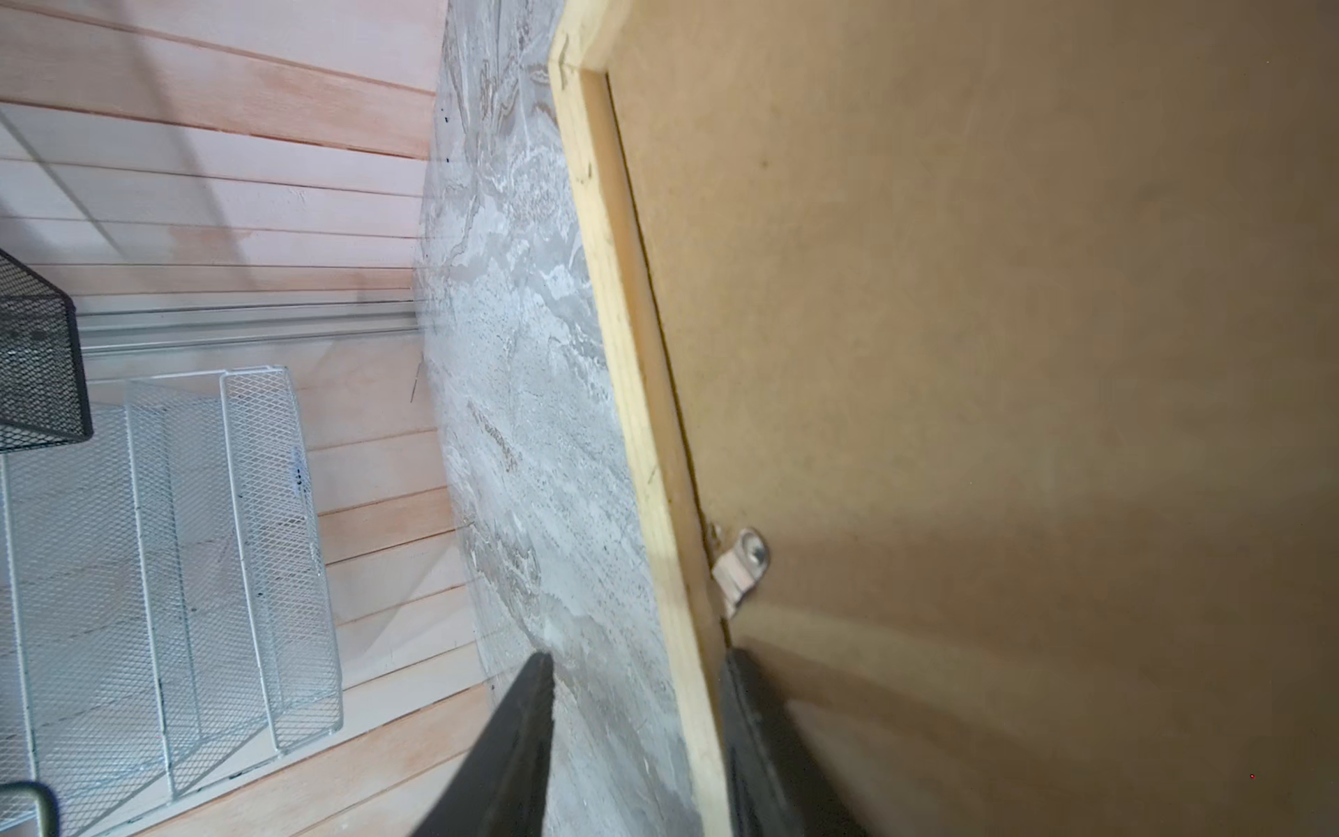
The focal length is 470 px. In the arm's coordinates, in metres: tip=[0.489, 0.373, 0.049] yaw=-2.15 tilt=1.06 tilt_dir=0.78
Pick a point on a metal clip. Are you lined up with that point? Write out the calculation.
Metal clip: pixel (736, 570)
Going straight down, the gripper lands at: (695, 646)
Error right in the image ≈ 0.005 m
Error up in the image ≈ 0.019 m
Image right, in the arm's axes = (cos(yaw), sin(yaw)) = (cos(-2.15), sin(-2.15)) = (-0.547, -0.837)
Image up, in the arm's axes = (-sin(yaw), cos(yaw)) = (0.837, -0.547)
Move = error right × image right + error up × image up = 0.005 × (-0.547, -0.837) + 0.019 × (0.837, -0.547) = (0.013, -0.015) m
New position = tip + move = (0.489, 0.373) + (0.013, -0.015) = (0.502, 0.358) m
Length of the move = √(0.013² + (-0.015)²) = 0.01985 m
Lined up (within 0.02 m)? 0.01985 < 0.02, so yes
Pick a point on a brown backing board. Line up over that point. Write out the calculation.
Brown backing board: pixel (987, 222)
Going straight down, the gripper lands at: (695, 646)
Error right in the image ≈ 0.040 m
Error up in the image ≈ 0.079 m
Image right, in the arm's axes = (cos(yaw), sin(yaw)) = (cos(-2.15), sin(-2.15)) = (-0.547, -0.837)
Image up, in the arm's axes = (-sin(yaw), cos(yaw)) = (0.837, -0.547)
Move = error right × image right + error up × image up = 0.040 × (-0.547, -0.837) + 0.079 × (0.837, -0.547) = (0.044, -0.077) m
New position = tip + move = (0.489, 0.373) + (0.044, -0.077) = (0.533, 0.296) m
Length of the move = √(0.044² + (-0.077)²) = 0.089 m
Already lined up (within 0.02 m)? 0.089 ≥ 0.02, so no
